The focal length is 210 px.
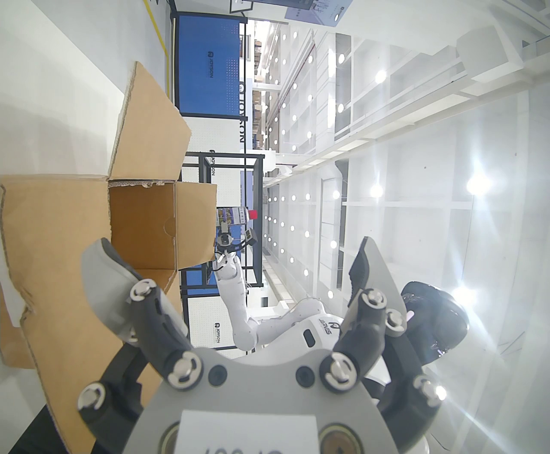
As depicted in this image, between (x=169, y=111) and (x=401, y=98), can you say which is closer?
(x=169, y=111)

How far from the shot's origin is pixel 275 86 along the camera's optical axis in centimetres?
644.3

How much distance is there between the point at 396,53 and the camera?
12.239 ft

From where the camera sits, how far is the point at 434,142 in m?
3.78

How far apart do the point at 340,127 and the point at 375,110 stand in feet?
3.64

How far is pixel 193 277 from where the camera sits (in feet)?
10.81

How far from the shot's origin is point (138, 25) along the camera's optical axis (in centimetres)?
177.9

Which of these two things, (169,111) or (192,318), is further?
(192,318)

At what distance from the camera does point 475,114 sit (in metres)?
3.24

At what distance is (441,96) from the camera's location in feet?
11.12

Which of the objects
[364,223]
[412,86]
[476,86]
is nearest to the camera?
[476,86]

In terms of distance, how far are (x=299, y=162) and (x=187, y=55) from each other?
4548 mm

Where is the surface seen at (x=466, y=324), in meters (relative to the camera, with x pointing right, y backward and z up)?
(0.553, -0.516, -0.254)

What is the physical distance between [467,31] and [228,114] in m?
3.68

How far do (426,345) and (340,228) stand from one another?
5742 millimetres

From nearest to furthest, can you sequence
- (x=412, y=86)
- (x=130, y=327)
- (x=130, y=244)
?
(x=130, y=327) → (x=130, y=244) → (x=412, y=86)

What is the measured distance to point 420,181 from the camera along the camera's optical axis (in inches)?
156.87

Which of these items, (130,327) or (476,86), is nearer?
(130,327)

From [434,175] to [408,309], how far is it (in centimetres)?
446.3

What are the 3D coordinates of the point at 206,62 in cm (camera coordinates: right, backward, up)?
(-80.7, -281.9, 239.8)

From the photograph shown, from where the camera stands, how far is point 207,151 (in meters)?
3.08

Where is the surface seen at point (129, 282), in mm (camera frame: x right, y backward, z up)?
(-56, -86, -22)

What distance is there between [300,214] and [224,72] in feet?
16.79
